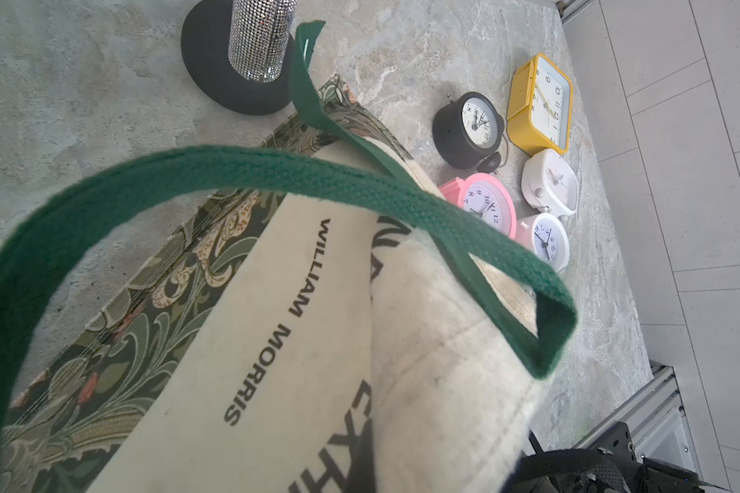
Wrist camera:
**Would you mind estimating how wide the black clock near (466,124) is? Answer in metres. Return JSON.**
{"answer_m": 0.098}

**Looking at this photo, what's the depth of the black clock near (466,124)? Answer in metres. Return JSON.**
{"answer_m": 0.445}

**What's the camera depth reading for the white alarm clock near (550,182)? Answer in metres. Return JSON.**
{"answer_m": 0.519}

